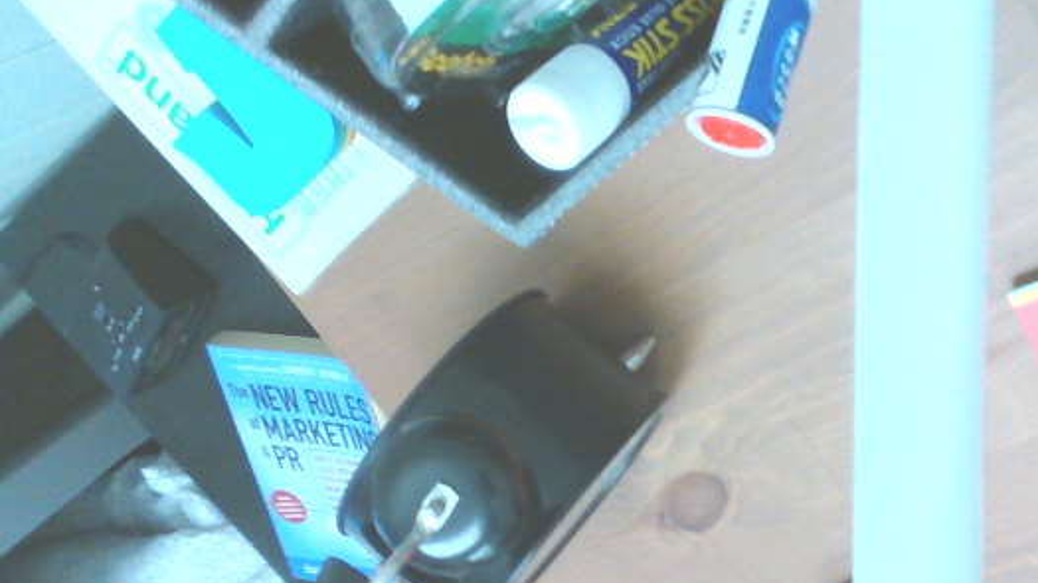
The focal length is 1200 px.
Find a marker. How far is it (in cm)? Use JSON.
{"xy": [736, 117], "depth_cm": 21.8}
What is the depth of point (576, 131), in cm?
25.6
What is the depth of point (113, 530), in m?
1.123
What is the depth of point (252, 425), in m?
0.829
